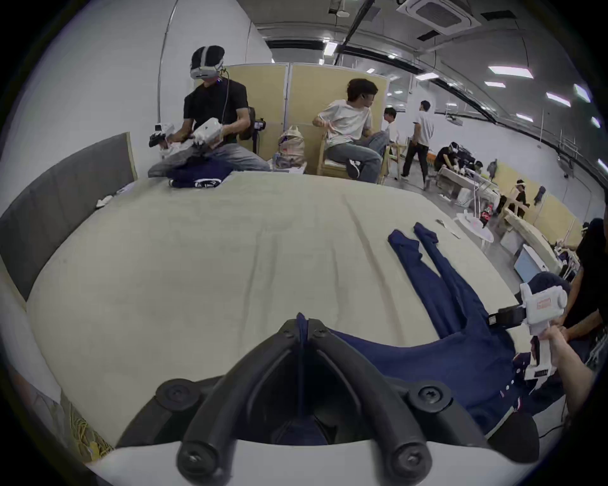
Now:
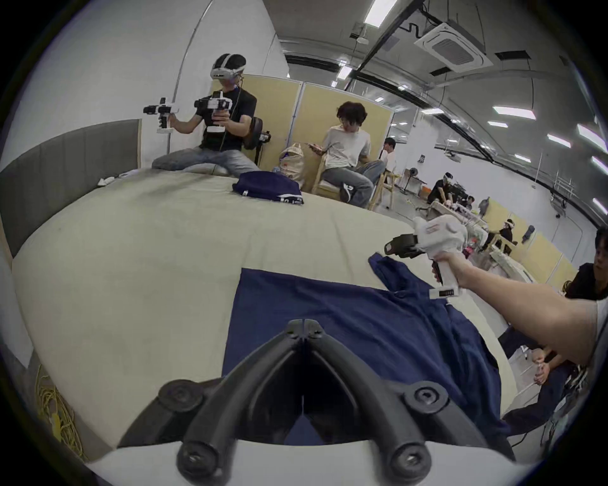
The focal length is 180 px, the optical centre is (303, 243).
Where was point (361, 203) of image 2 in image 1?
[371, 178]
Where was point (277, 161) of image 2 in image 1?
[277, 146]
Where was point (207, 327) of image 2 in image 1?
[226, 338]
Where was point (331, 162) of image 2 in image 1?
[333, 139]
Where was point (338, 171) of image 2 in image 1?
[341, 148]
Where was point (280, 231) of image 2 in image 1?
[290, 220]
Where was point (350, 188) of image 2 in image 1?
[357, 163]
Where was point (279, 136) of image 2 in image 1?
[274, 121]
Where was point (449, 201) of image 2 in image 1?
[456, 166]
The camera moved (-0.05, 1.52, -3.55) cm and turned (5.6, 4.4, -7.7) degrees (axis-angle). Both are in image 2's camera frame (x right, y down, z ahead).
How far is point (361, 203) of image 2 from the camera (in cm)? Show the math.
Match in image 1: (371, 178)
Lens distortion: small
Without the rotation = (371, 178) rotated by (-5.6, -4.4, 7.7) degrees = (361, 207)
Disparity in y = 207 - 203 = 4 px, too small to triangulate
Estimated depth ≈ 136.5 cm
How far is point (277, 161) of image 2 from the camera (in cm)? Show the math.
Match in image 1: (277, 146)
Lens distortion: too large to triangulate
Estimated depth ≈ 180.1 cm
